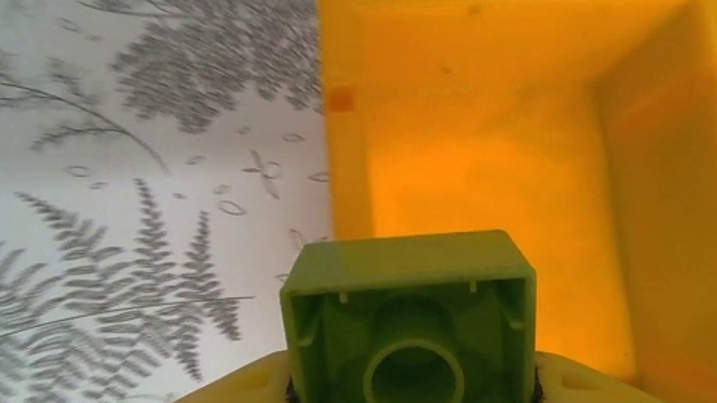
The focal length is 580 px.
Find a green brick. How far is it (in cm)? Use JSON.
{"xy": [409, 330], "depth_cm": 7.9}
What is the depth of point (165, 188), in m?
0.221
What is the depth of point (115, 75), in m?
0.227
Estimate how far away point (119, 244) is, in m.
0.216
